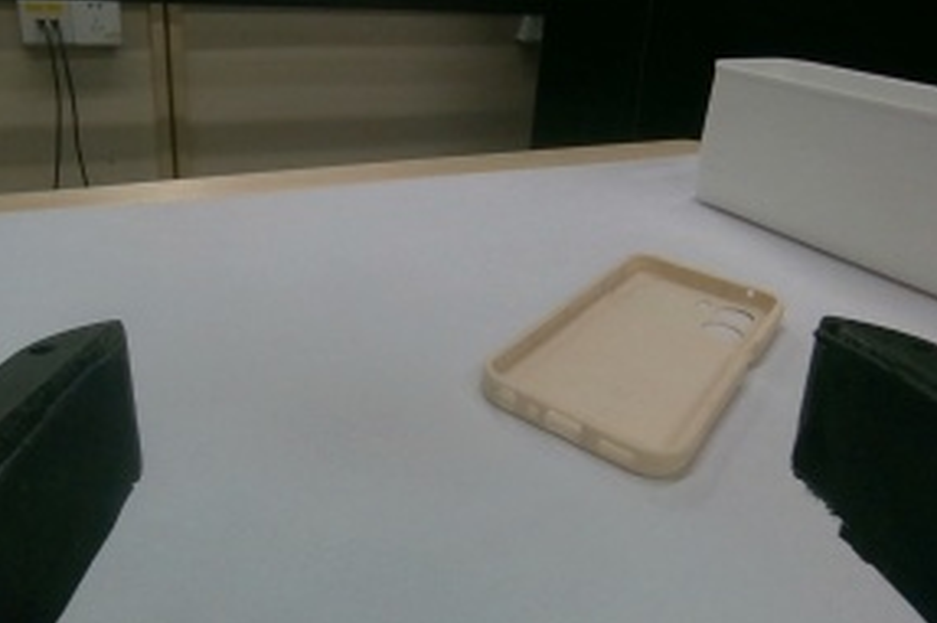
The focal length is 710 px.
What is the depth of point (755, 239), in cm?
44.5
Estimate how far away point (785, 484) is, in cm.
24.1
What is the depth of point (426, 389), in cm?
27.4
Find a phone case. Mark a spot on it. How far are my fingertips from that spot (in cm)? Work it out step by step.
Where the fingertips would meet: pixel (456, 351), depth ≈ 11.4 cm
Phone case: pixel (621, 373), depth ≈ 29.5 cm
Forward = object depth - fingertip depth = 29.5 - 11.4 = 18.1 cm
Right of the fingertips ≈ 8.5 cm
Down from the fingertips ≈ 2.1 cm
Distance = √(forward² + right² + down²) = √(18.1² + 8.5² + 2.1²) = 20.1 cm
